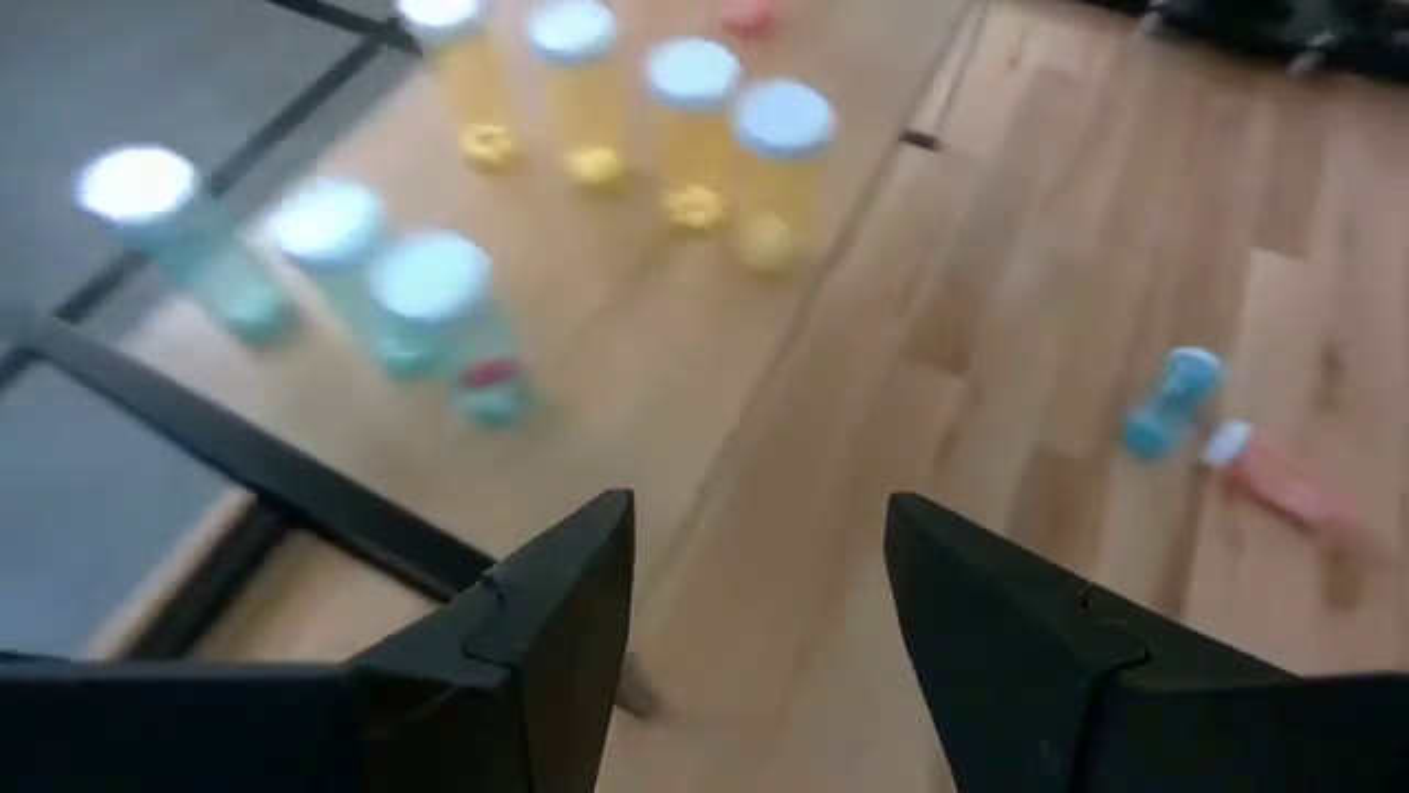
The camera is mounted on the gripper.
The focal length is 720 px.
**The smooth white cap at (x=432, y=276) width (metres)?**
0.028 m.

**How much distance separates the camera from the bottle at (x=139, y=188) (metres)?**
0.186 m.

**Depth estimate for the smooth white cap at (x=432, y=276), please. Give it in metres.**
0.172 m.

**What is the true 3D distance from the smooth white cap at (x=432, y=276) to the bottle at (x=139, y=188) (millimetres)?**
88 mm.

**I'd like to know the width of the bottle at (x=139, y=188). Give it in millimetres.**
25 mm.

